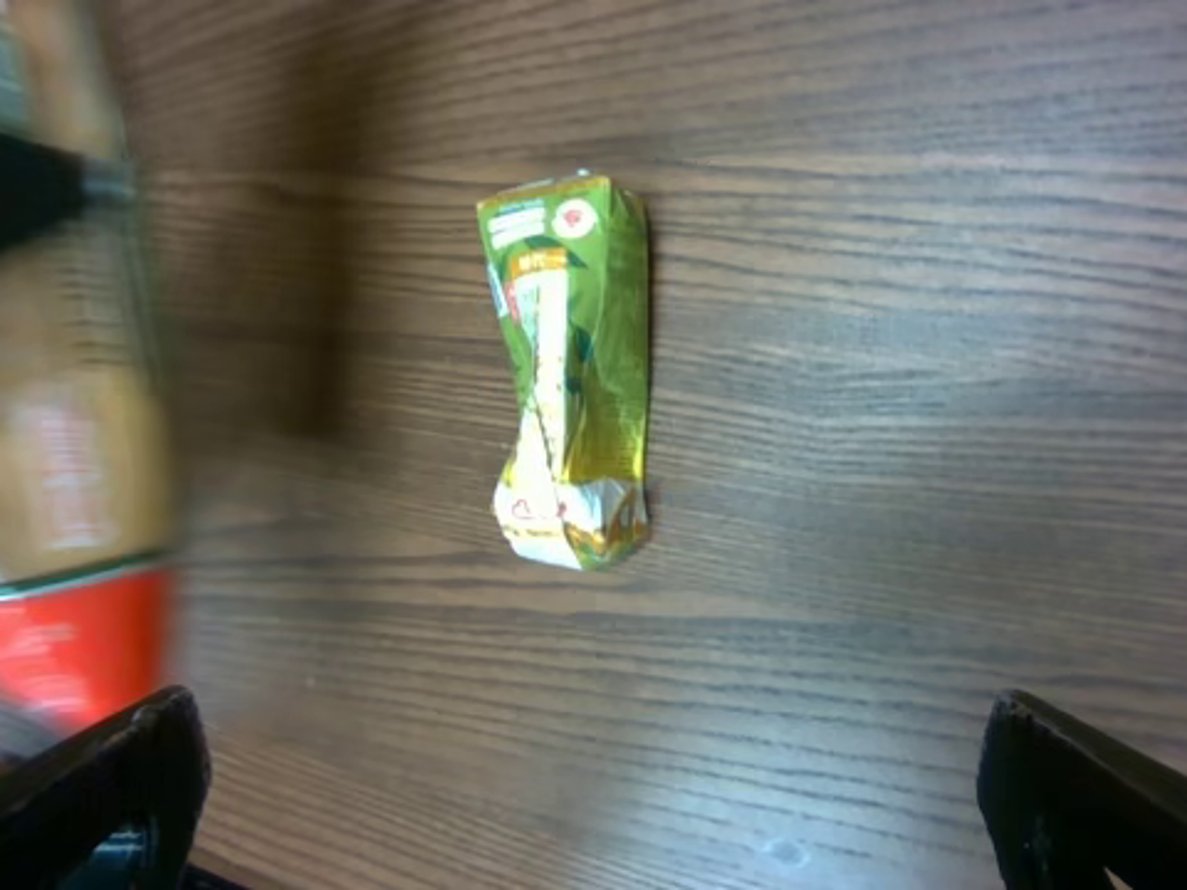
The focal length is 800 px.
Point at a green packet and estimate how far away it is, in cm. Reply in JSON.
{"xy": [560, 223], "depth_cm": 27.6}
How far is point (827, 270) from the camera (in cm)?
28.4
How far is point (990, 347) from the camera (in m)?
0.265
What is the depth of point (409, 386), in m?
0.358
